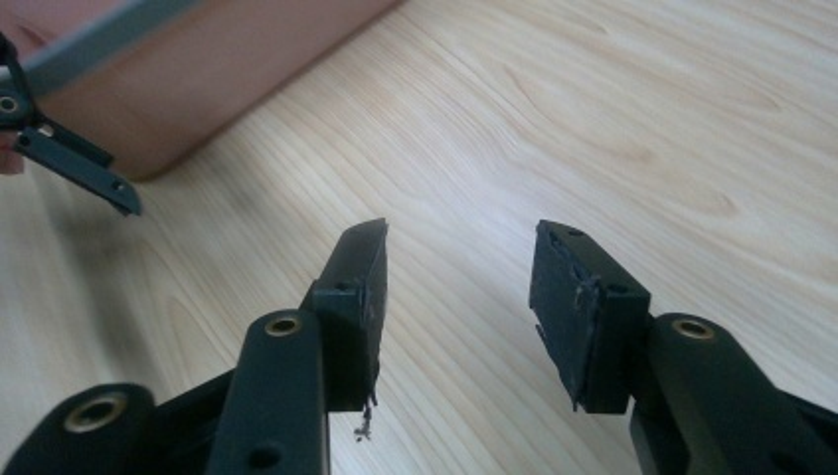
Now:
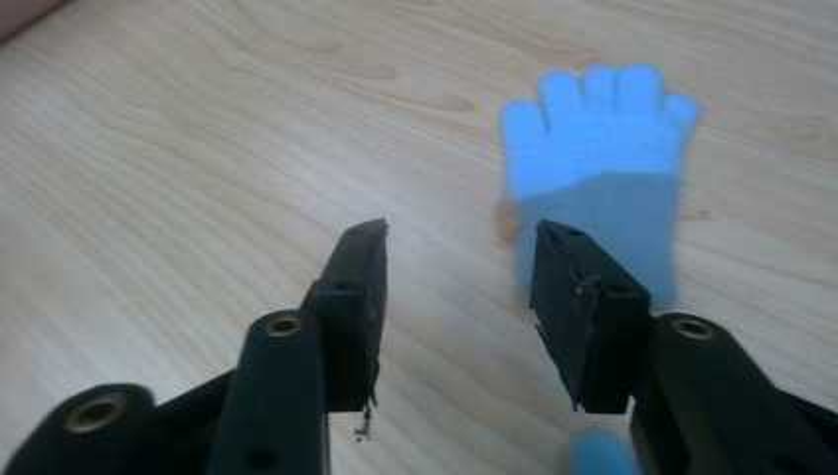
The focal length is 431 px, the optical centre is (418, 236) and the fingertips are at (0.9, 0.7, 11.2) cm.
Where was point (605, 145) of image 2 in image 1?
out of view
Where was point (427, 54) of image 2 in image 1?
[777, 185]
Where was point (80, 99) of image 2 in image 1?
[347, 175]
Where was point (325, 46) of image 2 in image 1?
[630, 151]
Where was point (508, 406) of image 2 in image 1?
out of view
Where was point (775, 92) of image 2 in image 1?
out of view
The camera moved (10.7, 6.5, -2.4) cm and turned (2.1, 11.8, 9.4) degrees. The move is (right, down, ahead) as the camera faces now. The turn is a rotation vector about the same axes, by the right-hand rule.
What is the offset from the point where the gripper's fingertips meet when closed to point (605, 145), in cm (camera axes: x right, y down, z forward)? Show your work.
In image 1: out of view, so can't triangulate
Depth ≈ 18.8 cm
Right of the camera = (x - centre x) * depth / focal length = (605 - 418) * 18.8 / 431 = 8.2 cm
Down from the camera = (y - centre y) * depth / focal length = (145 - 236) * 18.8 / 431 = -4.0 cm
From the fingertips = (right, down, depth) - fingertips = (8.2, -4.0, 18.8) - (0.9, 0.7, 11.2) = (7.3, -4.7, 7.6) cm
Between the fingers? no
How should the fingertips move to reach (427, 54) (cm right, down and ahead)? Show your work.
In image 1: (777, 185)
Lens distortion: small
Corrected for the turn = (777, 185) rotated by (-2.1, -11.8, -9.4) degrees = (636, 163)
Shift in x = 636 - 427 = 209 px
Pixels from centre = 636 - 418 = 218 px
Depth = (focal length * move right - pixels from centre * move ahead) / shift = (431 * 10.7 - 218 * (-2.4)) / 209 = (4611.7 - (-523.2)) / 209 = 5134.9 / 209 = 24.6 cm
Right of the camera = (x - centre x) * depth / focal length = (427 - 418) * 24.6 / 431 = 0.5 cm
Down from the camera = (y - centre y) * depth / focal length = (54 - 236) * 24.6 / 431 = -10.4 cm
From the fingertips = (right, down, depth) - fingertips = (0.5, -10.4, 24.6) - (0.9, 0.7, 11.2) = (-0.4, -11.1, 13.4) cm
Between the fingers? no
